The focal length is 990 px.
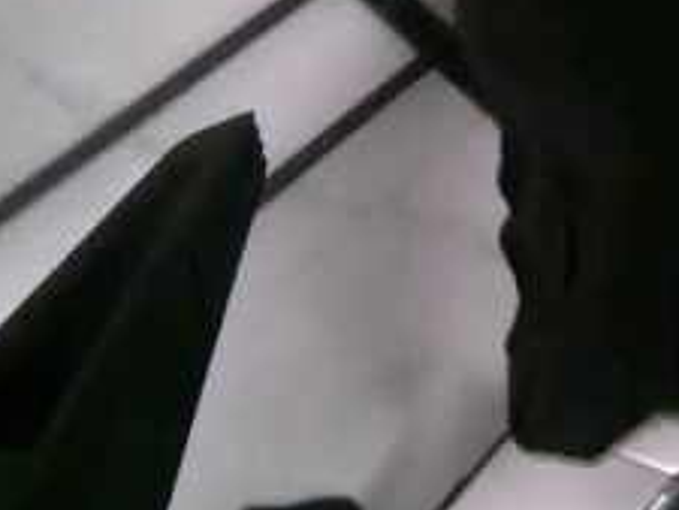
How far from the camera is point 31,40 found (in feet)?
3.313

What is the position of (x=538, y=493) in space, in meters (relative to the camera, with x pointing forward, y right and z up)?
(0.569, 0.116, -0.138)

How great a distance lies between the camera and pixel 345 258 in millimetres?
900

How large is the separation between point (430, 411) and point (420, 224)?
0.172 metres

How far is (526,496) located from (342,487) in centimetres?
28.1

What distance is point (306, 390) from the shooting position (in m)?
0.859

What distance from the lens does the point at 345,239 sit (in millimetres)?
906

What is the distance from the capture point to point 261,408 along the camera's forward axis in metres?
0.857

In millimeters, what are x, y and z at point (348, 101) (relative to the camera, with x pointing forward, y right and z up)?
(958, 12, 149)

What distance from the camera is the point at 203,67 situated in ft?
3.223

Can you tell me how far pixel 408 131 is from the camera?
0.943 meters

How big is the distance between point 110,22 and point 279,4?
0.532ft

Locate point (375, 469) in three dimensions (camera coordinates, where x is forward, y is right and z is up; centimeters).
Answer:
(83.0, 3.4, -17.4)

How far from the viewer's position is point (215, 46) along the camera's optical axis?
990 mm

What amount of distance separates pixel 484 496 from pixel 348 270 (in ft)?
1.166

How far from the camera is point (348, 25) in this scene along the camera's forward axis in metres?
0.991
